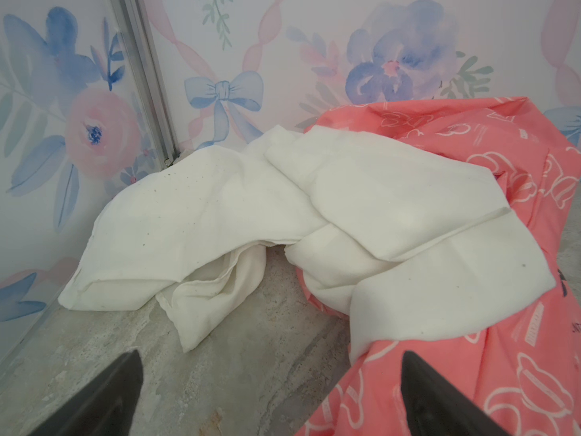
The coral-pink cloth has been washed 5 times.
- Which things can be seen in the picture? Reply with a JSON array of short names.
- ["white cloth", "coral-pink patterned cloth", "floral wall covering", "grey surface", "gripper fingers"]
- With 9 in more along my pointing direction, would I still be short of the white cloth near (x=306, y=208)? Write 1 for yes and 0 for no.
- 0
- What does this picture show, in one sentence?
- Crumpled white fabric and a coral-pink patterned cloth lie on a grey surface in front of a pale wall covering with painted flowers, with two dark gripper fingers at the bottom edge.
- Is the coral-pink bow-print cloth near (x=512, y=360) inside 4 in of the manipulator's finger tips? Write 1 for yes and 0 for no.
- 0
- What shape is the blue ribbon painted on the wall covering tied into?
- A bow
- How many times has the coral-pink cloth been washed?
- The coral-pink cloth has been washed 5 times.
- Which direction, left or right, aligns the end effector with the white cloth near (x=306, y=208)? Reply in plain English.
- With respect to the fingers, the white cloth near (x=306, y=208) is located on the right.
